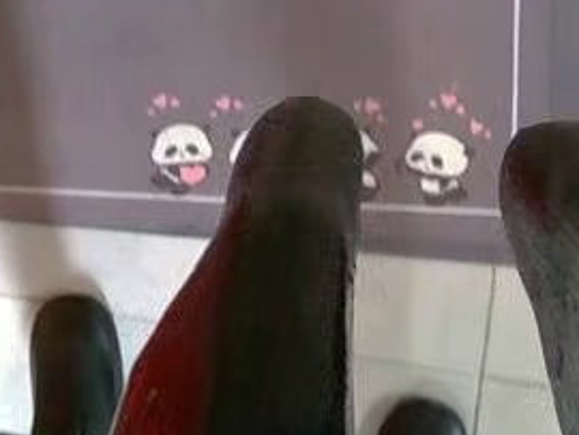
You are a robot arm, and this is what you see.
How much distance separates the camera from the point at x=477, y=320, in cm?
64.6 cm
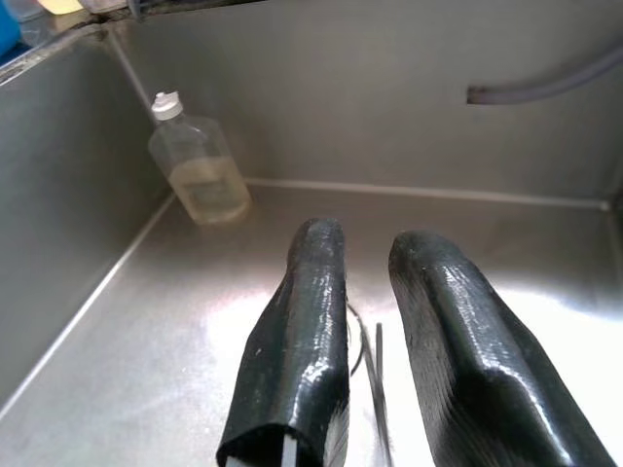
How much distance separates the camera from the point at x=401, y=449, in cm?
27.9 cm
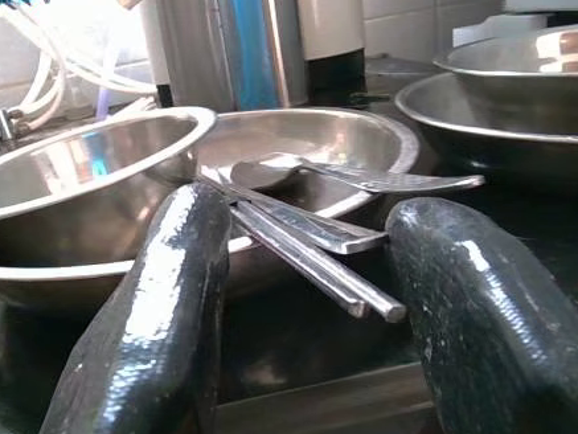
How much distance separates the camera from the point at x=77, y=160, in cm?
24.7 cm
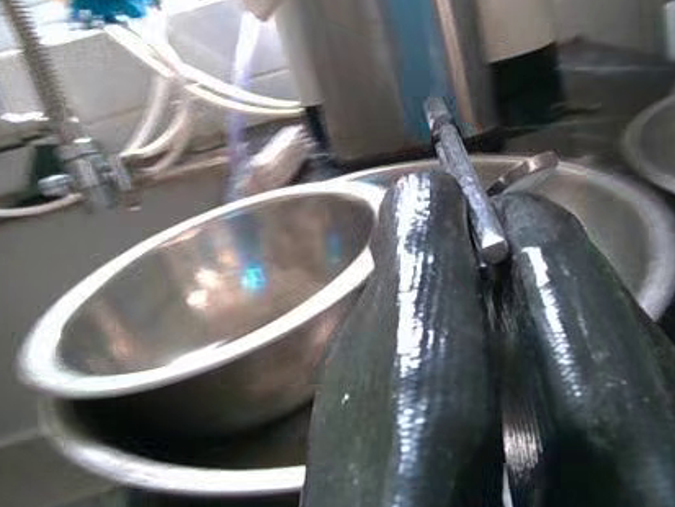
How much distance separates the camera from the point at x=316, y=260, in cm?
23.7 cm
